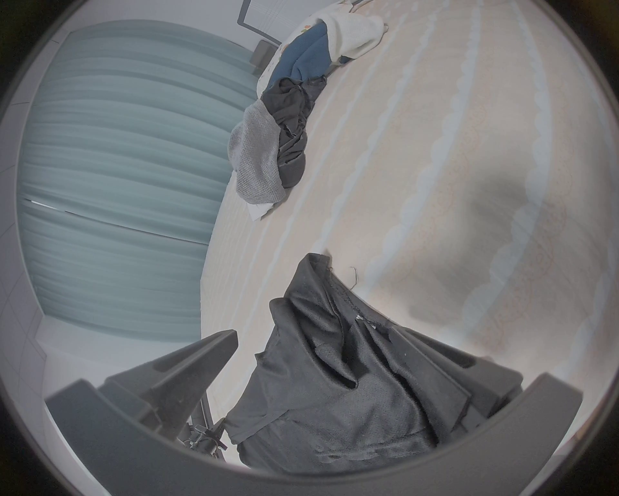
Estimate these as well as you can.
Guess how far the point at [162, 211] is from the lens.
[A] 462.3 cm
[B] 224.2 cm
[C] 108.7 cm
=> [C]
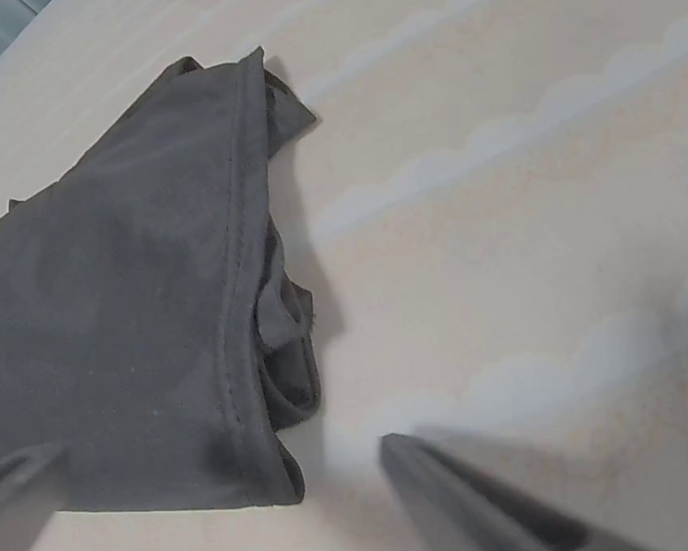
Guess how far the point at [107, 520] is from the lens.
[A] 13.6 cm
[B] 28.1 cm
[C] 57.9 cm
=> [A]
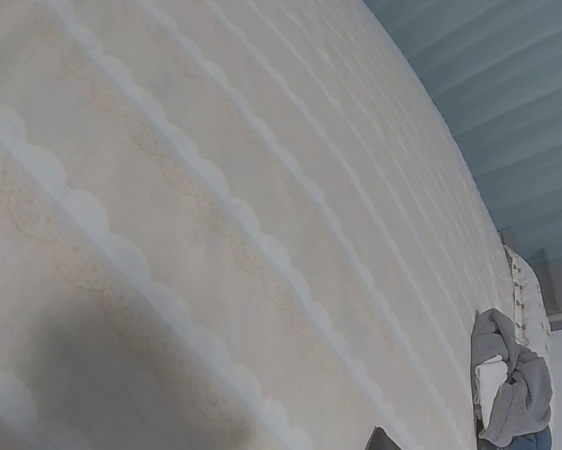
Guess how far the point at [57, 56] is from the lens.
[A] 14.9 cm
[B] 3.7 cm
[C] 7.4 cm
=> [A]
